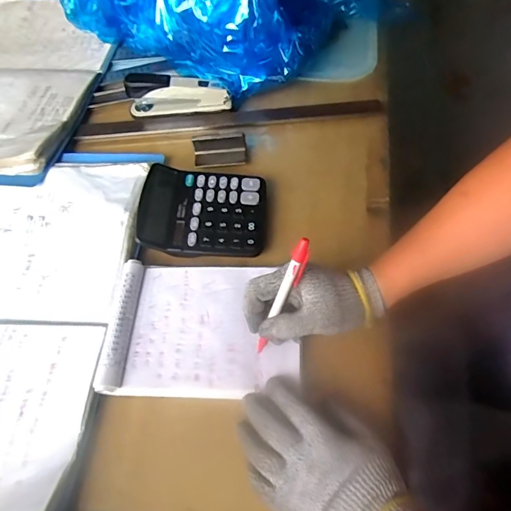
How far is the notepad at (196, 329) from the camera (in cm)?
44.6
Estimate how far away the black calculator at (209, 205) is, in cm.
50.9
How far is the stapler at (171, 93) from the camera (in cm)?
59.9
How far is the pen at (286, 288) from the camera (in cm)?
38.6
